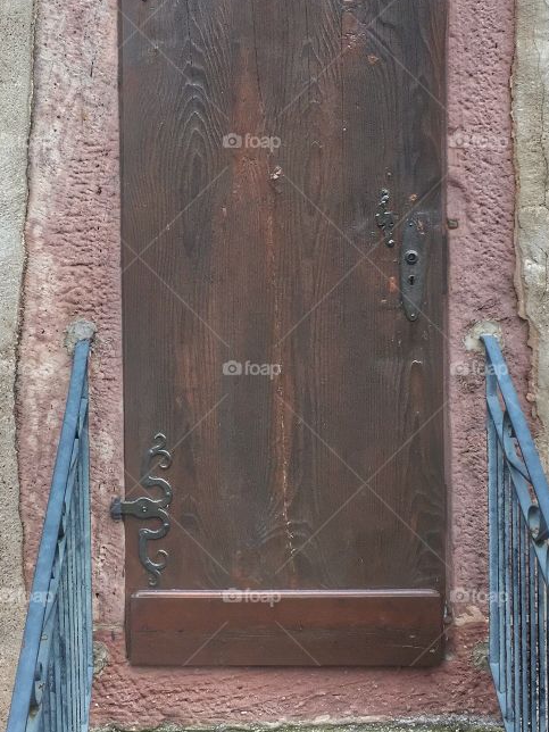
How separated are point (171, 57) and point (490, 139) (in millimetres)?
939

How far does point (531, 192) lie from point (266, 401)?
0.96 m

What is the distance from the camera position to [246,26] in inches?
128

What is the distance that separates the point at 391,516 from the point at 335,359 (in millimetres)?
485

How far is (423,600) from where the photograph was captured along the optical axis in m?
3.40

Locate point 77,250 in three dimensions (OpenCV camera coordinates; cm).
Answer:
(-56, -33, 328)

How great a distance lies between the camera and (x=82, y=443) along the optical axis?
3202 millimetres

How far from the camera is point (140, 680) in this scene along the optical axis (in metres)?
3.42

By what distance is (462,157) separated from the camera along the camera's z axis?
3.30 metres

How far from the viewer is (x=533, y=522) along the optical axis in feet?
9.70

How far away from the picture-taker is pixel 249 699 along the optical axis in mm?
3439

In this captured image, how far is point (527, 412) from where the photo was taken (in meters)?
3.38

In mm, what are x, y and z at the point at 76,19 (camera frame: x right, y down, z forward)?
(-559, -978, 3215)

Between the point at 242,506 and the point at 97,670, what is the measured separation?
0.64m

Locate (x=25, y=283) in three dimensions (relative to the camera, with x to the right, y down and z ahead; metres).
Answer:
(-0.71, -0.23, 3.26)

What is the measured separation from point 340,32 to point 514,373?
110cm

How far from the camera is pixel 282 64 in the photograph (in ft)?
10.7

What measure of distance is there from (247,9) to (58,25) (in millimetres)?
537
